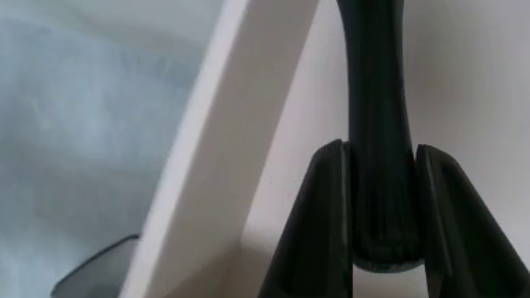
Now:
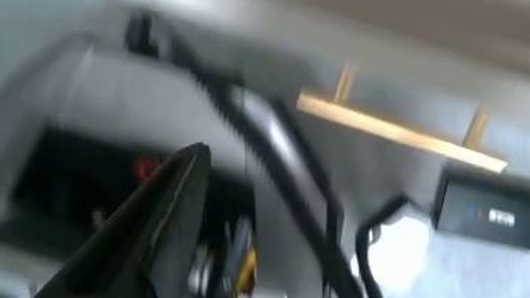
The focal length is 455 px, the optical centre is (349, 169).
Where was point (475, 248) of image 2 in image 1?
out of view
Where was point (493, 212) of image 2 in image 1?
out of view
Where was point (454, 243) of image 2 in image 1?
out of view
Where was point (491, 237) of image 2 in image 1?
out of view
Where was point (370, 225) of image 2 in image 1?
out of view
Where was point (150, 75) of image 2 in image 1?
out of view
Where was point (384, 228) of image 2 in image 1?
out of view
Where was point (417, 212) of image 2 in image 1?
out of view
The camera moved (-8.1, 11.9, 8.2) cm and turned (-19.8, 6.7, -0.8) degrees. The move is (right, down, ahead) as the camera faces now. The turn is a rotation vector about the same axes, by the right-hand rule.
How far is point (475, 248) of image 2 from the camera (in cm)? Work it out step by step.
Same point in image 1: out of view, so can't triangulate
Depth by eye: about 81.3 cm
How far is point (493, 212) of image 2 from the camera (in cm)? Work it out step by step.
Same point in image 1: out of view, so can't triangulate
Depth by eye: about 77.0 cm
